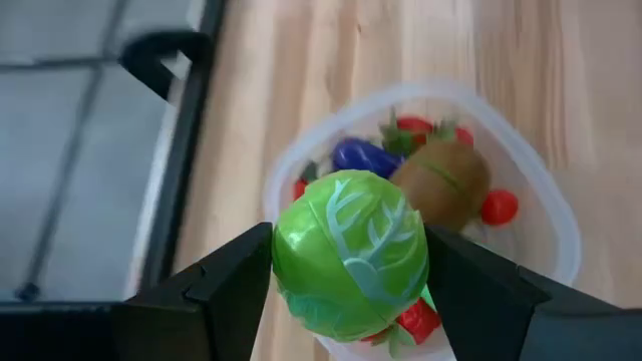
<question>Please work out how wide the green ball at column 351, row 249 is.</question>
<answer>I'd put it at 4.7 cm.</answer>
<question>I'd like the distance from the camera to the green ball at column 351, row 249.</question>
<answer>Around 8.8 cm.</answer>
